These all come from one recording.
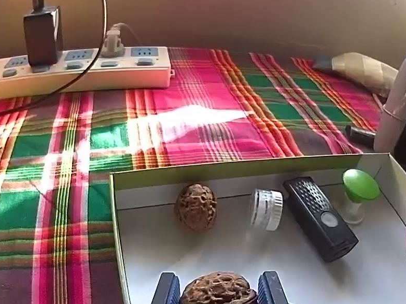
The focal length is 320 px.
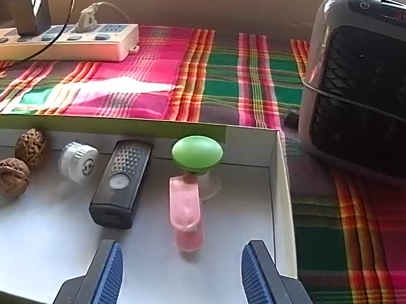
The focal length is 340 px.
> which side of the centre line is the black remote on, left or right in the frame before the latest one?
right
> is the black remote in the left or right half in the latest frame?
left
